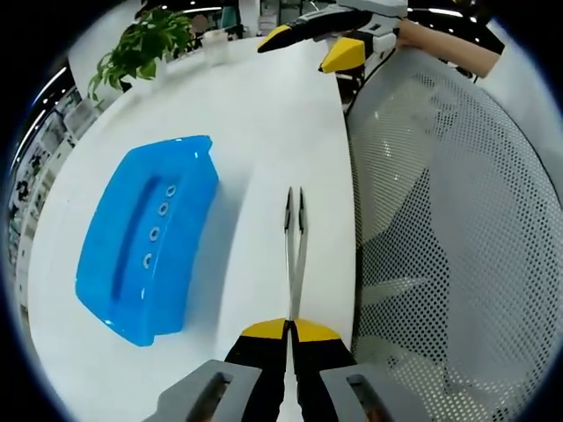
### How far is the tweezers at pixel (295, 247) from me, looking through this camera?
~15.1 centimeters

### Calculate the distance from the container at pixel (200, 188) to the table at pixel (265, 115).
~16.5 centimeters

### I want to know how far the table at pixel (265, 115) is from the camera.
~23.3 centimeters

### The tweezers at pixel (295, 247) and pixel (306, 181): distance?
~6.9 centimeters

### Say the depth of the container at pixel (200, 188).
~14.2 centimeters

